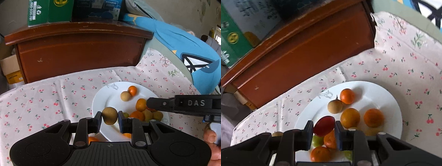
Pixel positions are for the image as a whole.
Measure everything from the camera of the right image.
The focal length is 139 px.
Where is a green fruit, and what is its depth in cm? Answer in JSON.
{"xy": [316, 141], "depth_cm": 22.0}
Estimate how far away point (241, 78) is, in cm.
35.1
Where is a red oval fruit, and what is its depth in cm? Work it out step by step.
Position in the image: (323, 126)
Opposite edges: (314, 134), (334, 117)
Apparent size = √((334 - 314)² + (134 - 117)²) = 26 px
True size ≈ 2.7 cm
Depth = focal length · true size / apparent size = 139 · 2.7 / 26 = 14.4 cm
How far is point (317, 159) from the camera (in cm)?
19.2
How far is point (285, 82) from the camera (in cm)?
38.9
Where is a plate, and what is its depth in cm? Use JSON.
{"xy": [390, 96], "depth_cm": 21.8}
